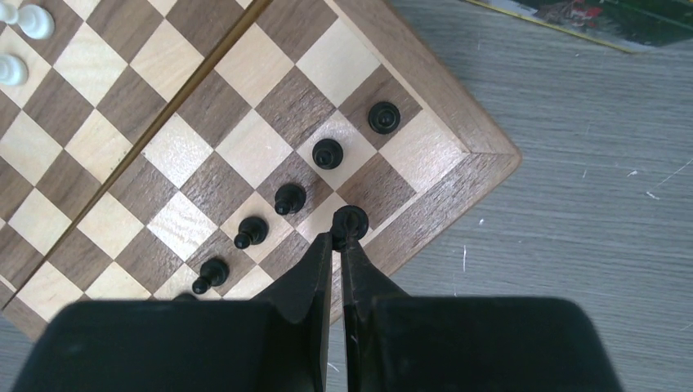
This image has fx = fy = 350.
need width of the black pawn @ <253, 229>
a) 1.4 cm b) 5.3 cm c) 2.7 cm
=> a
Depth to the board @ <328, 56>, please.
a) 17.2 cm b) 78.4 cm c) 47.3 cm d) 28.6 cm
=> a
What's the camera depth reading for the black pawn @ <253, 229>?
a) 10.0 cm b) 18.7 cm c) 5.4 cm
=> b
